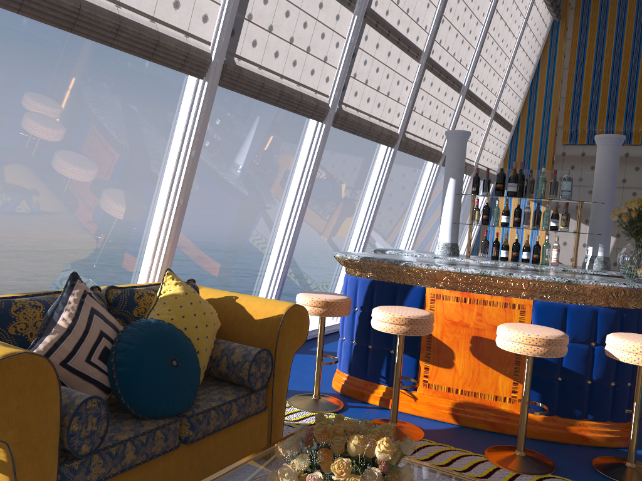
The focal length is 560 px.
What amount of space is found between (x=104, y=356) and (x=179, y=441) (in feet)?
1.65

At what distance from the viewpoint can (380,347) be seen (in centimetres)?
401

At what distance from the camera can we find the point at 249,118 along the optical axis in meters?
25.1

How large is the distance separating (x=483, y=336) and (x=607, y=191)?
6.22 feet

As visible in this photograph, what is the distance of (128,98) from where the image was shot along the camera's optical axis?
22470 millimetres

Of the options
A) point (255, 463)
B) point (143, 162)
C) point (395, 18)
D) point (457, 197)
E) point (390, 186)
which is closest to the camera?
point (255, 463)

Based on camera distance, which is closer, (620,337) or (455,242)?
(620,337)

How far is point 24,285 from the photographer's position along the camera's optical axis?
21.1 m

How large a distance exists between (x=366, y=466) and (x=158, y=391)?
1.02 m

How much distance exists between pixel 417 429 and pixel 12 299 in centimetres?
245

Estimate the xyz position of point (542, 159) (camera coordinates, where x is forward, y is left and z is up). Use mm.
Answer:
(9746, -3663, 1527)

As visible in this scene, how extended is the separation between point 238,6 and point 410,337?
2.51 m

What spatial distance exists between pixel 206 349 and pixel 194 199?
2205 cm

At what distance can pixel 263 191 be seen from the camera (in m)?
25.5

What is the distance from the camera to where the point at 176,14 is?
329 cm

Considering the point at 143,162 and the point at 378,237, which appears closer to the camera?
the point at 143,162

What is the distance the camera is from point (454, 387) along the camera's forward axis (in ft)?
12.4

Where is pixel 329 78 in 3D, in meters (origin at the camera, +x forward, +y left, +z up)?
(4.79, 0.03, 1.45)

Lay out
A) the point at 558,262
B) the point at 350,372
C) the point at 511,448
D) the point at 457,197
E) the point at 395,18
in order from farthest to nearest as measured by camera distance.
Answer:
the point at 395,18 > the point at 457,197 > the point at 558,262 > the point at 350,372 > the point at 511,448

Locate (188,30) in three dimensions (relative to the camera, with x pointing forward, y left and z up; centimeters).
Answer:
(339, 88, 132)

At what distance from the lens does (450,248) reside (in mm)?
5026

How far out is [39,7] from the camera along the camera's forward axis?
2.61 m

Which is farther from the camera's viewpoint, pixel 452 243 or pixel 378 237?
pixel 378 237
